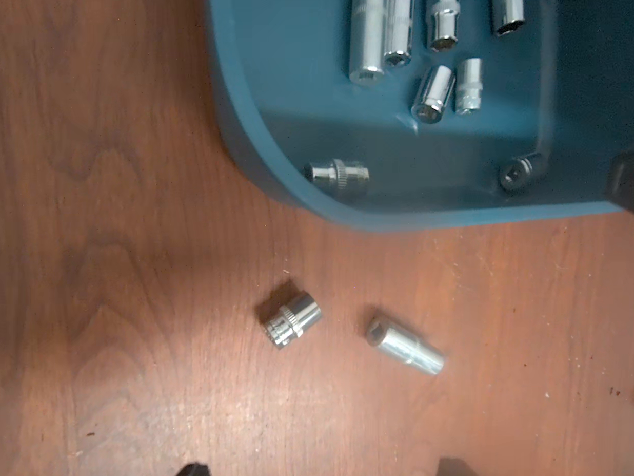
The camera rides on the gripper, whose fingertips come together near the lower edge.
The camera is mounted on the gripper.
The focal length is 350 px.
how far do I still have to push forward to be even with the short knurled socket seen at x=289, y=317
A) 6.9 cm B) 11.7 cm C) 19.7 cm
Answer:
A
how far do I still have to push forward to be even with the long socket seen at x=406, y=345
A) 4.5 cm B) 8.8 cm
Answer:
B
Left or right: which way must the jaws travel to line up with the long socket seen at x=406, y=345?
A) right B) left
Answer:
A
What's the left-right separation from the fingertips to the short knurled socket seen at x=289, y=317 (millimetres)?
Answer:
18 mm to the left.
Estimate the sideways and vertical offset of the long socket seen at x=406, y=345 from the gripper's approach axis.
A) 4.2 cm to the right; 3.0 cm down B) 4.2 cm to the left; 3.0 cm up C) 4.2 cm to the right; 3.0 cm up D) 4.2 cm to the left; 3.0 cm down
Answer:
A
